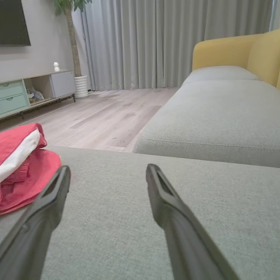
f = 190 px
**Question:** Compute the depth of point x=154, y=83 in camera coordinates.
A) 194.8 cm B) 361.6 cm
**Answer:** B

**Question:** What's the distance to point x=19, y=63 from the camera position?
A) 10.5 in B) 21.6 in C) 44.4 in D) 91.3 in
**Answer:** D

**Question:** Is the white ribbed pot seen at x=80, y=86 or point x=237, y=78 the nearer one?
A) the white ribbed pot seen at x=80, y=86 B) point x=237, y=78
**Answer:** B

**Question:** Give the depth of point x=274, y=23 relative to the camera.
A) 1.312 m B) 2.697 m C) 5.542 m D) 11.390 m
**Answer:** B

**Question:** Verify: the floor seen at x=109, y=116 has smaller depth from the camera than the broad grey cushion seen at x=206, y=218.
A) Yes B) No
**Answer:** B

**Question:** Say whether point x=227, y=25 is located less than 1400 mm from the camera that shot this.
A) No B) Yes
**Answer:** A

